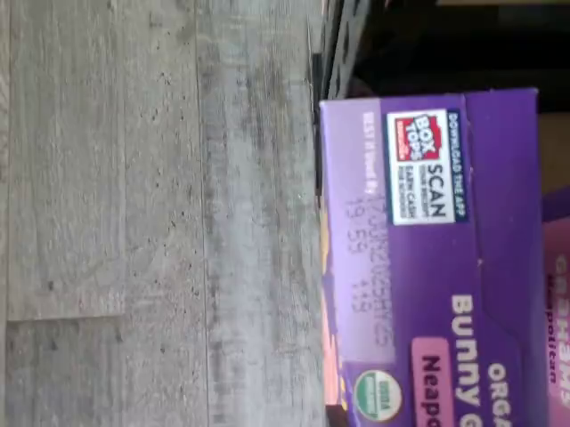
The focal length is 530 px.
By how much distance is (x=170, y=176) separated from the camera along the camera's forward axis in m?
0.402

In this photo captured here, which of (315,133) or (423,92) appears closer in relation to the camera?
(423,92)

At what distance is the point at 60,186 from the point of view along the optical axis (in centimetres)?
40.0

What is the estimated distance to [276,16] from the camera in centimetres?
42.1

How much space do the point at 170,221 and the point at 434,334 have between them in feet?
0.995

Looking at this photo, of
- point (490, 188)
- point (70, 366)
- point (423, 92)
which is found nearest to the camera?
point (490, 188)

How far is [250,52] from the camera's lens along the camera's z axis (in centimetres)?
41.7

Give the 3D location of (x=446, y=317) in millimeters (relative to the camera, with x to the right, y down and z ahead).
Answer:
(35, 21, 121)

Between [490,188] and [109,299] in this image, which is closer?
[490,188]

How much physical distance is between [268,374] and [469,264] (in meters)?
0.287

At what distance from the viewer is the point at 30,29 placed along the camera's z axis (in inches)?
16.35

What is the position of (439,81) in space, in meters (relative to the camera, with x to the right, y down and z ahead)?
(0.075, -0.073, 0.276)

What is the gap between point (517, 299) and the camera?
0.394ft

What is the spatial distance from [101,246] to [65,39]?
163 millimetres

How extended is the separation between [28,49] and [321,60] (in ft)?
0.752

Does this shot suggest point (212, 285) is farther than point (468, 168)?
Yes

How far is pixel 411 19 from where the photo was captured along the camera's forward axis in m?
0.230

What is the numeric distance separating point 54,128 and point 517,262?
37.4 centimetres

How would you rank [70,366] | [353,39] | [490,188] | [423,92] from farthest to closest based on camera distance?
[70,366], [423,92], [353,39], [490,188]

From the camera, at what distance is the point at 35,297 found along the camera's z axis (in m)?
0.389

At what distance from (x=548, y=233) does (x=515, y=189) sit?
17.3cm

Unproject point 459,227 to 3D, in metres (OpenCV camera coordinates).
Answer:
(0.038, 0.001, 0.122)

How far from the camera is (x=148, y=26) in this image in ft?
1.369
